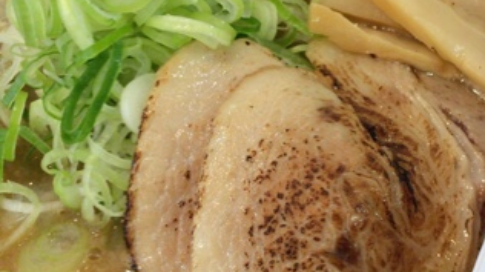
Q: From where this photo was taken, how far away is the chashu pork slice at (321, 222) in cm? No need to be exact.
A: 28 cm
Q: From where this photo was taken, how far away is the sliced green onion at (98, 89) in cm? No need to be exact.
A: 30 cm
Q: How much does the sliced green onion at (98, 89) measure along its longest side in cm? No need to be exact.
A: 3 cm
